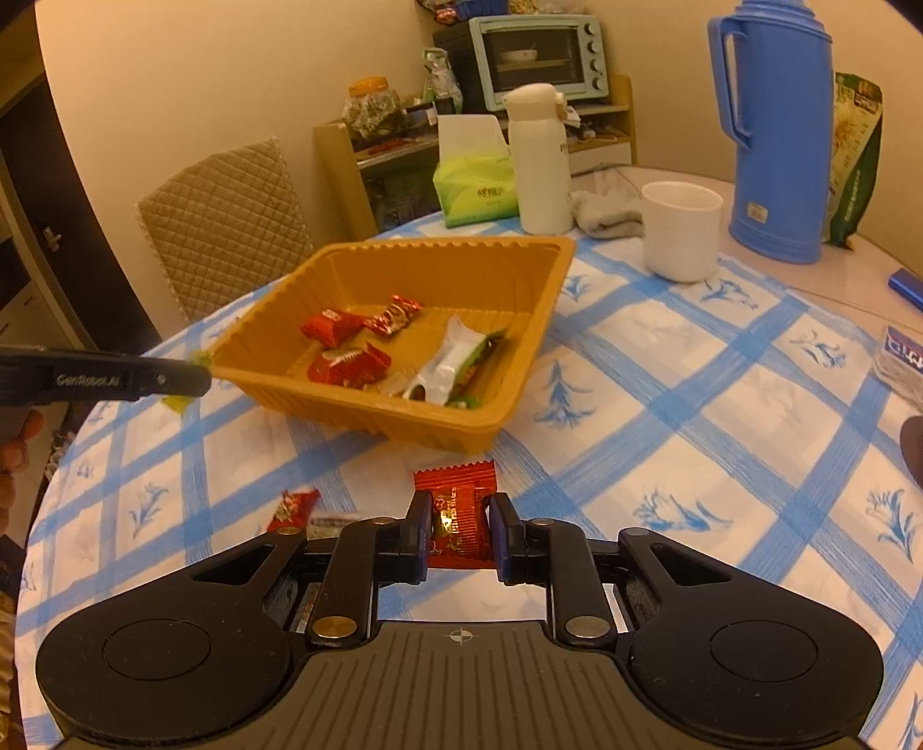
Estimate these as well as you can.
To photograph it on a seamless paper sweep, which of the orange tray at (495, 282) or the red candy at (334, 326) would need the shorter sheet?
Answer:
the red candy
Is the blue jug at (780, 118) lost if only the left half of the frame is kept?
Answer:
yes
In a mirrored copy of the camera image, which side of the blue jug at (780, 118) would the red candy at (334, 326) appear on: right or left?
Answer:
right
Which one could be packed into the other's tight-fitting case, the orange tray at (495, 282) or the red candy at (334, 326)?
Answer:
the red candy
